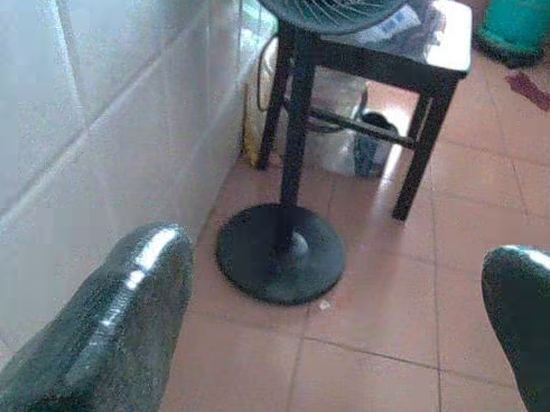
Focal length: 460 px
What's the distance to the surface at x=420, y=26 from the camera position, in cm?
80.8 cm
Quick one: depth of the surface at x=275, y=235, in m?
0.948 m
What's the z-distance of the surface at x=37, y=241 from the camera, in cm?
43.4 cm
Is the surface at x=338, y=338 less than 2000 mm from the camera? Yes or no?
yes
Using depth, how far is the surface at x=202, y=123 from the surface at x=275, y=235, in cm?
27.5 cm
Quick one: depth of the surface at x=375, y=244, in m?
1.030 m
